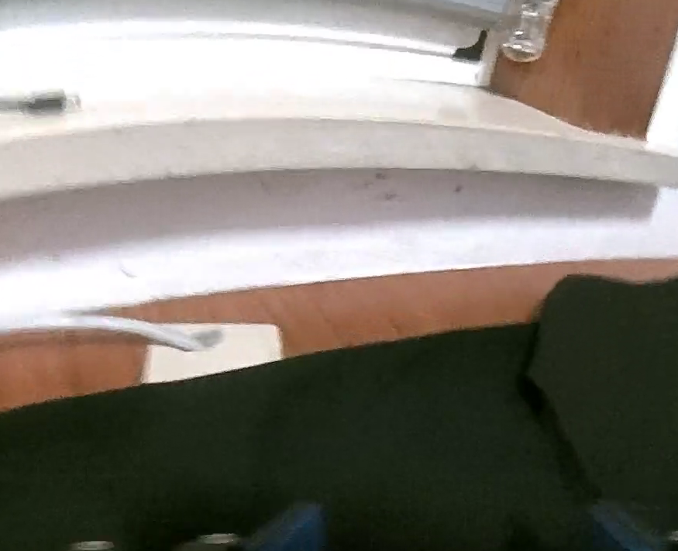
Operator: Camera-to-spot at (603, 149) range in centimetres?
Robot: 34.7
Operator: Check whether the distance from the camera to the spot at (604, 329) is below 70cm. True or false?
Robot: True
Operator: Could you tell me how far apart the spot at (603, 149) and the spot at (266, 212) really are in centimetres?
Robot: 21.5
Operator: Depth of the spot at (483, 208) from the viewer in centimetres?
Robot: 38.3
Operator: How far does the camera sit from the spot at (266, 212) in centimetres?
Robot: 32.3
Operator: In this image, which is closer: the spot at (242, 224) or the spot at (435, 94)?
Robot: spot at (242, 224)
